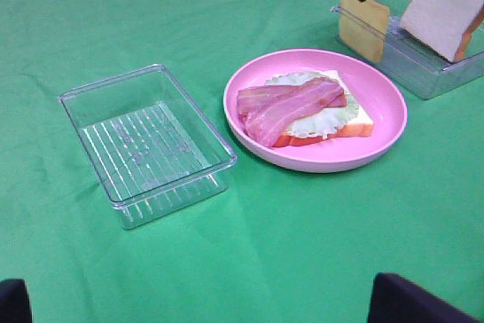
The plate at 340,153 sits 49.5 cm from the camera.
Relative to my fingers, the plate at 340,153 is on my right.
